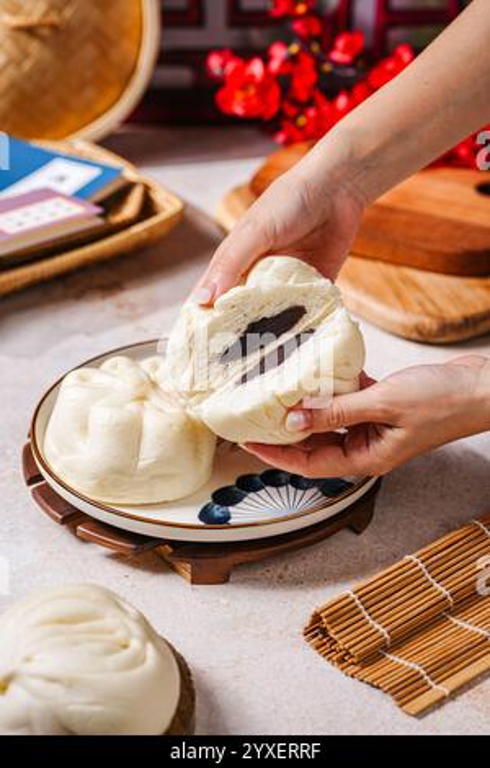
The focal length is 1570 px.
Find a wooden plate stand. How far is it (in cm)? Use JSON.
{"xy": [183, 551], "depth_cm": 91.1}
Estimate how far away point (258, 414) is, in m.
0.893
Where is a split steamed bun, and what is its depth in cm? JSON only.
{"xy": [265, 352], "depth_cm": 91.5}
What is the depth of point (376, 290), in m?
1.194
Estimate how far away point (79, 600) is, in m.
0.813
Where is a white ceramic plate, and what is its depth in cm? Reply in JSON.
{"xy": [218, 502], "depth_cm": 92.8}
